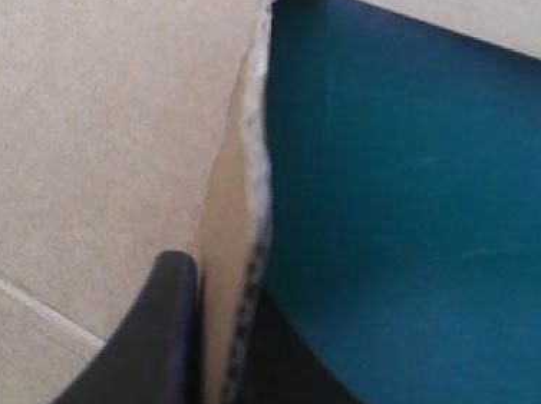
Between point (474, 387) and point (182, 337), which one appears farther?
point (474, 387)

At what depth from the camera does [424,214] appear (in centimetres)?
15.2

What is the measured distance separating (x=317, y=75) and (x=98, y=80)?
5.4 centimetres

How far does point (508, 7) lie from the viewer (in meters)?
0.136

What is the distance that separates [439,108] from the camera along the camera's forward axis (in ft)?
0.478

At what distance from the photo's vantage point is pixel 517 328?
15.3 centimetres

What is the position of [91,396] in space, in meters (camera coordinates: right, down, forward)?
(-0.019, 0.021, 0.078)

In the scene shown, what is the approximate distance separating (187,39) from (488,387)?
0.319 feet

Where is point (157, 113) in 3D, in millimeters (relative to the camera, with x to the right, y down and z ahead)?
(-26, -20, 163)

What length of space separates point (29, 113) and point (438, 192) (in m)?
0.100

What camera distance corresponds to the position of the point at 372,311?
163 millimetres

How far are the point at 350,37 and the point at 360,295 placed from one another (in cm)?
5.6

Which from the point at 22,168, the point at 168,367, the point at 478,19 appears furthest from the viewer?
the point at 22,168

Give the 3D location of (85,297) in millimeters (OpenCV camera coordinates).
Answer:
(-47, 25, 182)

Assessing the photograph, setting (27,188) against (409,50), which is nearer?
(409,50)

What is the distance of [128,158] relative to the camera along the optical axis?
0.169 meters

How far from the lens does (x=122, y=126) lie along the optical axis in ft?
0.549

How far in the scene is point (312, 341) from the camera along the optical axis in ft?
0.552

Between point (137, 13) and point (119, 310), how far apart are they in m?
0.074

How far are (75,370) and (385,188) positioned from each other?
9.5 cm

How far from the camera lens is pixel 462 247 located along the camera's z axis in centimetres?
15.2

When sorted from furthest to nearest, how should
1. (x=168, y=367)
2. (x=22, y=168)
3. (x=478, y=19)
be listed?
1. (x=22, y=168)
2. (x=478, y=19)
3. (x=168, y=367)

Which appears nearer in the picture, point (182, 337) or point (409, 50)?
point (182, 337)
